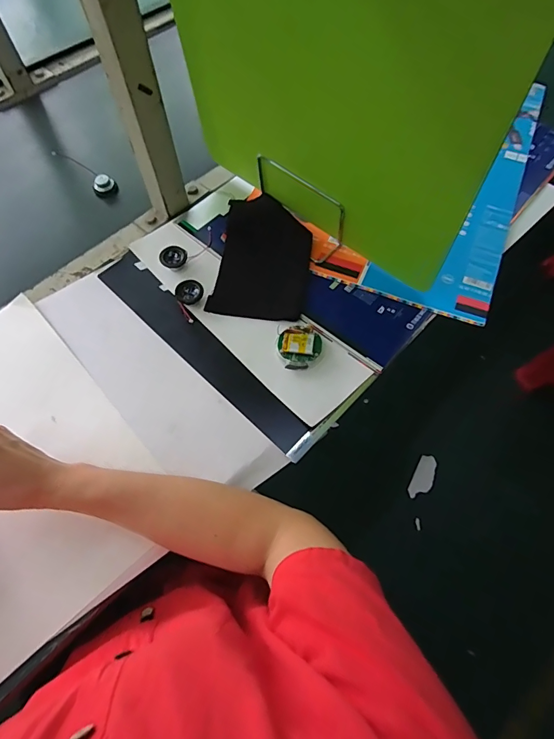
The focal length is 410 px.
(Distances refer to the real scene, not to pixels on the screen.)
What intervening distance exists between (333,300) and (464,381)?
0.942m

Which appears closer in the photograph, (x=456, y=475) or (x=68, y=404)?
(x=68, y=404)

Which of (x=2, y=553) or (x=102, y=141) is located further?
(x=102, y=141)

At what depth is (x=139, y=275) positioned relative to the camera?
0.563 meters

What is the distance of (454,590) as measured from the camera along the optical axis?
1.086 metres

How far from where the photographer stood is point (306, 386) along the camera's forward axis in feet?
1.589

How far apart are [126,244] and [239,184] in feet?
0.649

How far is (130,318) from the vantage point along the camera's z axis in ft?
1.730

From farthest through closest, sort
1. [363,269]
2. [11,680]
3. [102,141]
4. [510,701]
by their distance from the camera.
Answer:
[510,701] > [102,141] > [363,269] > [11,680]

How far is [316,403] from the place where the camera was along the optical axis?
1.555 feet

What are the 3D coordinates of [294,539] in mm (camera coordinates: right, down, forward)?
(16, 152, 370)

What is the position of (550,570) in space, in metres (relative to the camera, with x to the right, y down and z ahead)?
(0.653, 0.479, 0.986)

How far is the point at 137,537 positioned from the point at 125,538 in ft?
0.040

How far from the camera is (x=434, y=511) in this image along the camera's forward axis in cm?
122.5

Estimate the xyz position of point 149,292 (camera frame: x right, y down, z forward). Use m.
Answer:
(-0.169, -0.102, 0.548)

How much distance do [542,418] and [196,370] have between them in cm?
103.0

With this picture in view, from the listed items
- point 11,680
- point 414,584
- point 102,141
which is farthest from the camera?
point 414,584

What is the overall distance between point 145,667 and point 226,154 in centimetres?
61.6

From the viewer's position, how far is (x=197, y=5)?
47.1 centimetres

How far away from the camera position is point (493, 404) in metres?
1.265

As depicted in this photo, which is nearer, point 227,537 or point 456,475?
point 227,537

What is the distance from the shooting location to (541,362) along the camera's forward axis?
126.1cm

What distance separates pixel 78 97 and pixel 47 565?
0.827m
